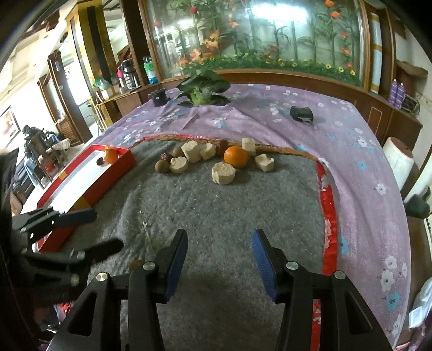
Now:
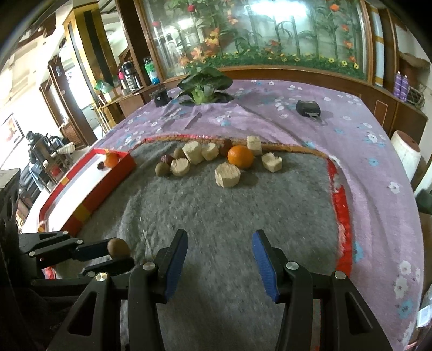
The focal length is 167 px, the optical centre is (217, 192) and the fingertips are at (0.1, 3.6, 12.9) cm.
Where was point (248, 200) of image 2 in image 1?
[242, 196]
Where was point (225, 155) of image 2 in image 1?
[221, 154]
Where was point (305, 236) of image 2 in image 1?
[294, 229]
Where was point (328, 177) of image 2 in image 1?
[316, 178]
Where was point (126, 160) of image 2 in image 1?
[126, 157]
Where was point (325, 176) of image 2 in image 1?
[313, 177]
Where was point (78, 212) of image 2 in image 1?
[78, 205]
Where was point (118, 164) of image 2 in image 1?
[118, 161]
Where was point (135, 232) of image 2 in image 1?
[135, 224]
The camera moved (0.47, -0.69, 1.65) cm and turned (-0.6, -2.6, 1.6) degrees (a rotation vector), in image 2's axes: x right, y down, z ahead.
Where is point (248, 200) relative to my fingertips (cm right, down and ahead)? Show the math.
In image 1: (242, 196)
Lens distortion: small
Without the rotation = (242, 196) rotated by (0.6, 2.6, -1.6) degrees = (250, 193)
Disparity in y = 193 - 200 = -7 px, too small to triangulate
Depth ~ 18.6 cm
Right of the camera = (x - centre x) * depth / focal length = (248 - 217) * 18.6 / 167 = 3.5 cm
Down from the camera = (y - centre y) * depth / focal length = (200 - 192) * 18.6 / 167 = 0.9 cm
From the fingertips = (right, down, depth) - fingertips = (3.5, 0.9, 18.6) - (0.1, 3.6, 12.9) = (3.4, -2.7, 5.7) cm
Between the fingers? no
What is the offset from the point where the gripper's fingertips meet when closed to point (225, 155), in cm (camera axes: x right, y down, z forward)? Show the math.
In image 1: (221, 154)
Lens distortion: small
Without the rotation = (221, 154) rotated by (0.6, 2.6, -1.6) degrees = (228, 152)
Disparity in x = 228 - 225 = 3 px, too small to triangulate
Depth ~ 23.7 cm
Right of the camera ~ 1.1 cm
Down from the camera ~ -5.4 cm
From the fingertips = (right, down, depth) - fingertips = (1.1, -5.4, 23.7) - (0.1, 3.6, 12.9) = (1.0, -9.0, 10.8) cm
Between the fingers? no
